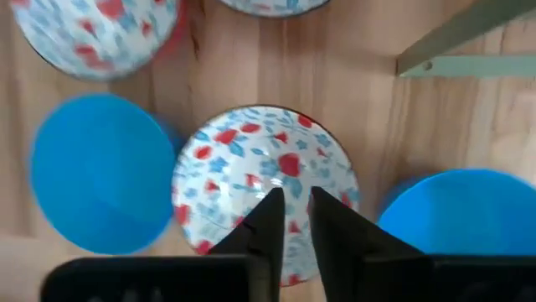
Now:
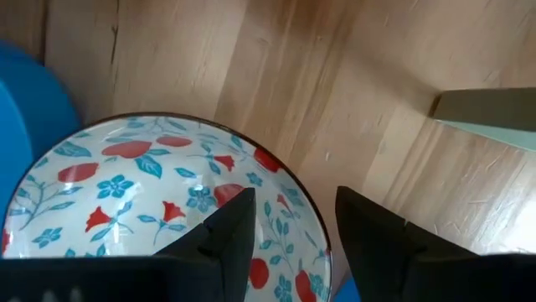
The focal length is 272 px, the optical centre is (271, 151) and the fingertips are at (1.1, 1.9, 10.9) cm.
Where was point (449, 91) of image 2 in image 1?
[402, 52]
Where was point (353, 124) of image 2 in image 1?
[346, 95]
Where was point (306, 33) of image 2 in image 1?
[298, 49]
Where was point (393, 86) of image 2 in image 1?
[365, 63]
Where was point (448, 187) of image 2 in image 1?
[431, 120]
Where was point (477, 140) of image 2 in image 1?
[440, 80]
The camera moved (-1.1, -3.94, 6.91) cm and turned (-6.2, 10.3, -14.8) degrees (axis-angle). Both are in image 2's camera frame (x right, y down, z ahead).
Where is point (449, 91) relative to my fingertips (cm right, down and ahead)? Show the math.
In image 1: (402, 52)
Lens distortion: small
Corrected for the turn = (402, 52) rotated by (6.2, -10.3, 14.8) degrees = (373, 56)
Shift in x = 373 - 449 = -76 px
Pixels from centre = 373 - 271 = 102 px
Depth = (focal length * move right - pixels from centre * move ahead) / shift = (272 * (-1.1) - 102 * 6.91) / (-76) = (-299.2 - 704.82) / (-76) = -1004.02 / (-76) = 13.2 cm
Right of the camera = (x - centre x) * depth / focal length = (449 - 271) * 13.2 / 272 = 8.6 cm
Down from the camera = (y - centre y) * depth / focal length = (91 - 151) * 13.2 / 272 = -2.9 cm
From the fingertips = (right, down, depth) - fingertips = (8.6, -2.9, 13.2) - (1.1, 1.9, 10.9) = (7.5, -4.8, 2.3) cm
Between the fingers? no
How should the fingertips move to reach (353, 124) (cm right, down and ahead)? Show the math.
In image 1: (346, 95)
Lens distortion: small
Corrected for the turn = (346, 95) rotated by (6.2, -10.3, 14.8) degrees = (312, 81)
Shift in y = 81 - 124 = -43 px
Pixels from centre = 81 - 151 = -70 px
Depth = (focal length * move down - pixels from centre * move ahead) / shift = (272 * (-3.94) - (-70) * 6.91) / (-43) = (-1071.68 - (-483.7)) / (-43) = -587.98 / (-43) = 13.7 cm
Right of the camera = (x - centre x) * depth / focal length = (353 - 271) * 13.7 / 272 = 4.1 cm
Down from the camera = (y - centre y) * depth / focal length = (124 - 151) * 13.7 / 272 = -1.4 cm
From the fingertips = (right, down, depth) - fingertips = (4.1, -1.4, 13.7) - (1.1, 1.9, 10.9) = (3.0, -3.3, 2.8) cm
Between the fingers? no
